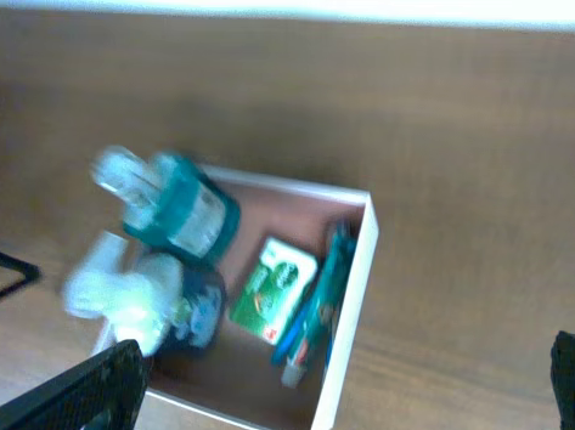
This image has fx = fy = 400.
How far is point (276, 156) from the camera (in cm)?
46.1
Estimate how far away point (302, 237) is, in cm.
41.9
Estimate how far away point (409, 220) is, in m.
0.406
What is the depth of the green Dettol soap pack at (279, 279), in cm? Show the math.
Physical span ≈ 8.7 cm
Opposite edges: (253, 332), (295, 248)
Span in pixels = √((295 - 253)² + (332 - 248)²) = 94 px
Distance from the camera = focal length × physical span / span in pixels = 400 × 8.7 / 94 = 37.0 cm
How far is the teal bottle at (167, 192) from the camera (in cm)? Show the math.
Physical span ≈ 7.6 cm
Opposite edges: (143, 242), (185, 158)
Span in pixels = √((185 - 143)² + (242 - 158)²) = 94 px
Distance from the camera = focal length × physical span / span in pixels = 400 × 7.6 / 94 = 32.3 cm
